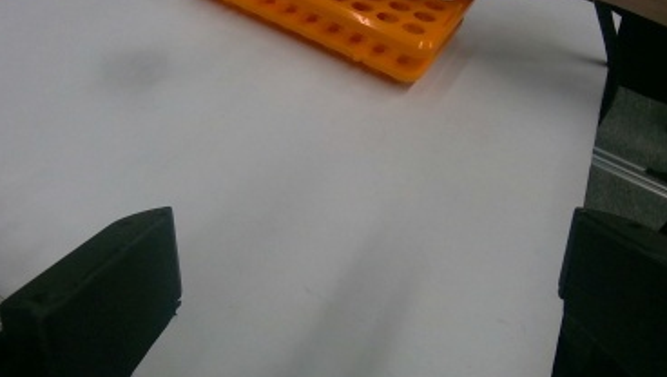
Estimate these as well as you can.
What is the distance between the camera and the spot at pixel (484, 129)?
Somewhere near 31.3 cm.
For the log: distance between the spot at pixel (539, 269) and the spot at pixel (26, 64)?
approx 39.2 cm
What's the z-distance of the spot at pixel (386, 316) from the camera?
Somewhere near 21.4 cm.
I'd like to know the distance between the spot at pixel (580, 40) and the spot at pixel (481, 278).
31.7 cm or so.
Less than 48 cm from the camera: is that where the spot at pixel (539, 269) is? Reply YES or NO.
YES
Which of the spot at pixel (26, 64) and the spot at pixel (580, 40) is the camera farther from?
The more distant is the spot at pixel (580, 40).
